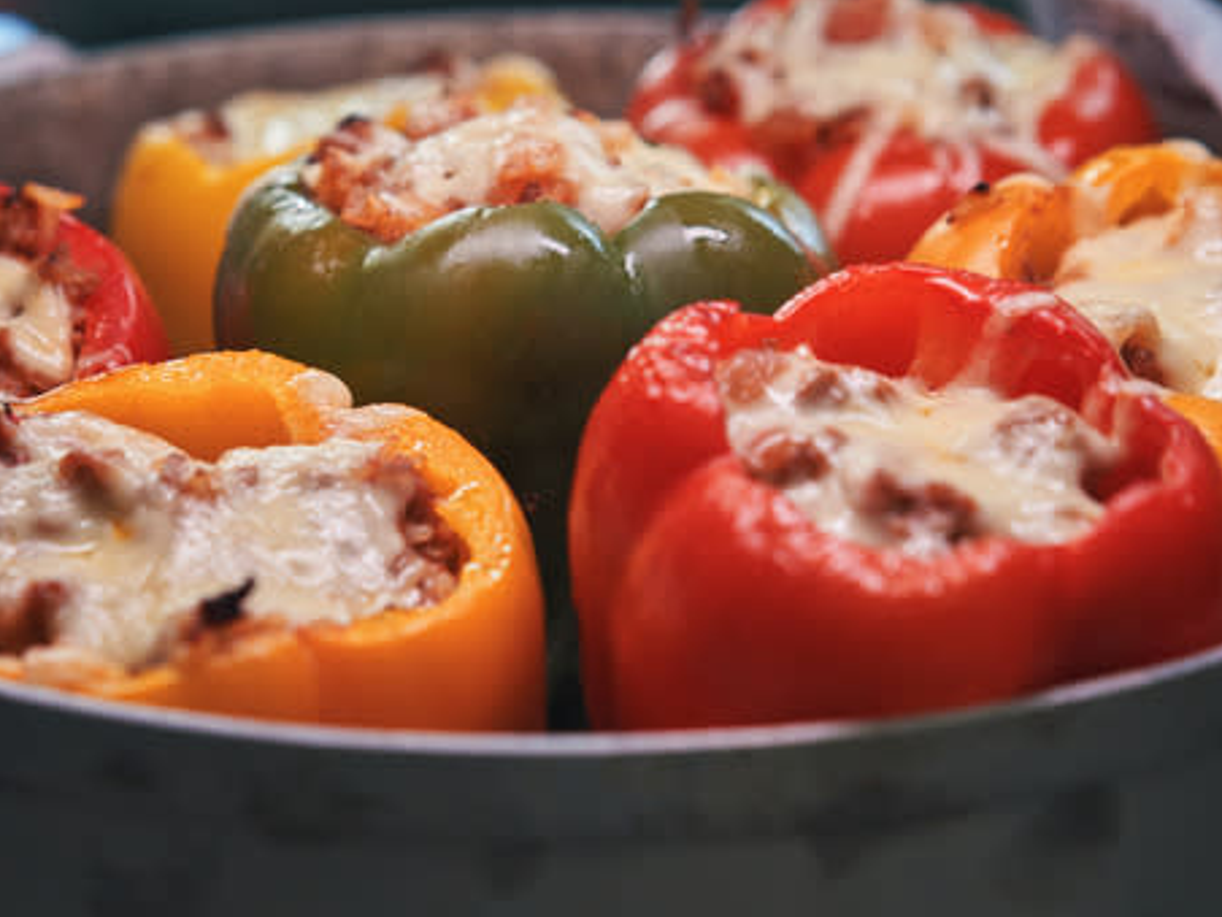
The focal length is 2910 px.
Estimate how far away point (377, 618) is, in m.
0.366
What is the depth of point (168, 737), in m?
0.325
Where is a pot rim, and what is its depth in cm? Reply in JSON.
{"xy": [704, 739], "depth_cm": 32.3}
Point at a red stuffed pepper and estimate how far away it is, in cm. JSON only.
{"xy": [885, 507], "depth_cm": 36.3}
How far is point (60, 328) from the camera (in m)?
0.453
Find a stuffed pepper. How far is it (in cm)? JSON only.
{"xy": [198, 553], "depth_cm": 37.1}
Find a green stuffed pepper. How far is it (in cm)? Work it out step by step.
Pixel: (498, 269)
Endpoints: (217, 285), (828, 258)
Span in pixels = √((828 - 217)² + (285 - 258)²) = 612 px
Real span ≈ 9.2 cm
Distance = focal length × real span / span in pixels = 2910 × 9.2 / 612 = 43.7 cm
